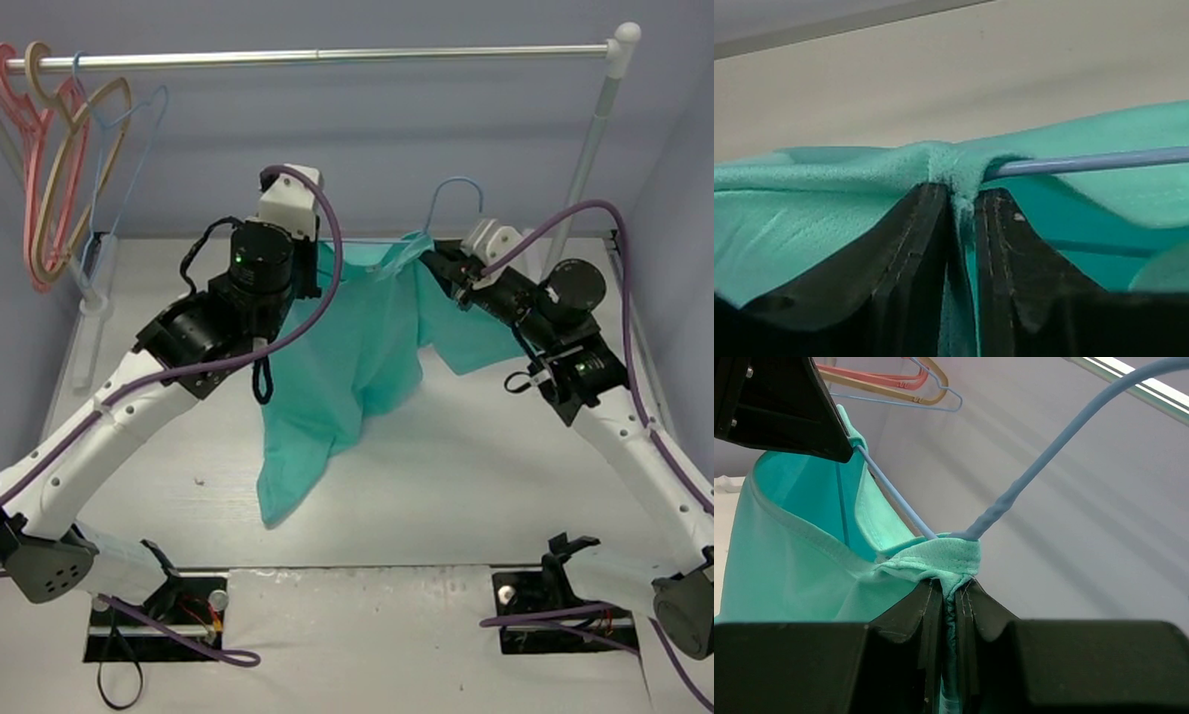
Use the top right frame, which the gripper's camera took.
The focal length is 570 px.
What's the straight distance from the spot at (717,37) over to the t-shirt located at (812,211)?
About 60.0 cm apart.
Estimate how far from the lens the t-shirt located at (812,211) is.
Roughly 16.5 cm from the viewpoint.
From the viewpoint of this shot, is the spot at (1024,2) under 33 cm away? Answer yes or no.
No.
